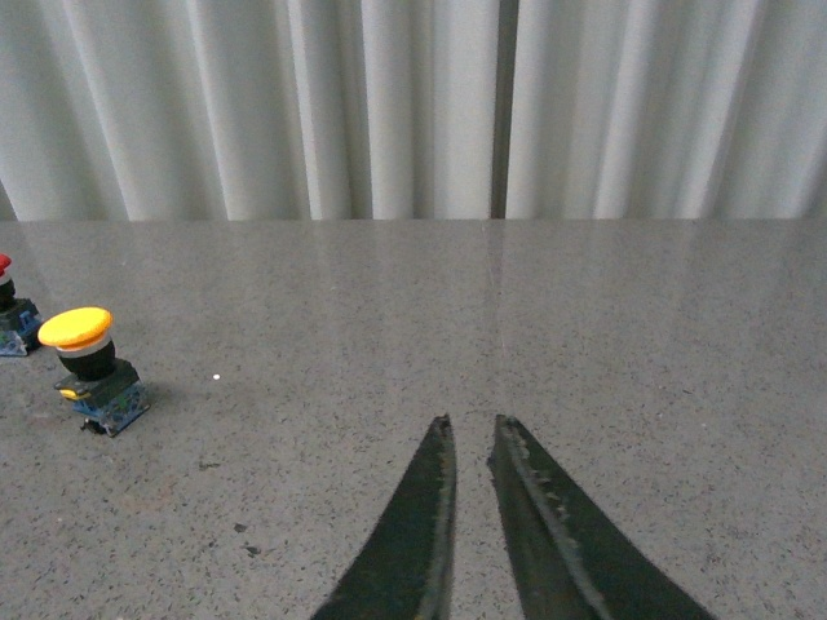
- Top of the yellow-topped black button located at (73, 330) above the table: 8.0 cm
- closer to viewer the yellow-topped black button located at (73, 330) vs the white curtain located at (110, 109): The yellow-topped black button
